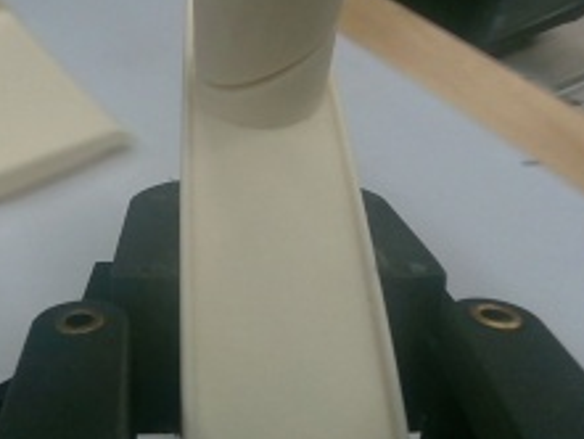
Let me know whether the point at (490, 345) is farther from the camera than 30 millimeters. Answer in JSON.
=> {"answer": true}
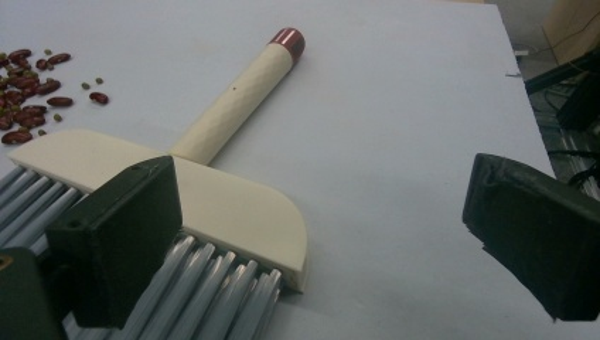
Let me know whether the point at (531, 17) is farther from the camera than 2000 millimeters. Answer in JSON.
=> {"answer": false}
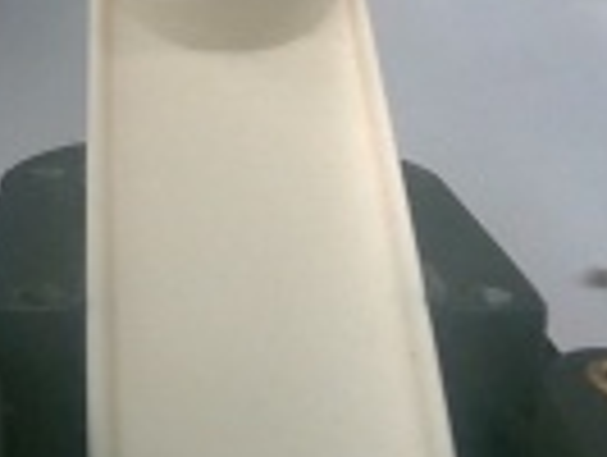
Let me know whether the point at (431, 386) is farther from the camera than 200 millimeters. Answer in JSON.
=> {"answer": false}
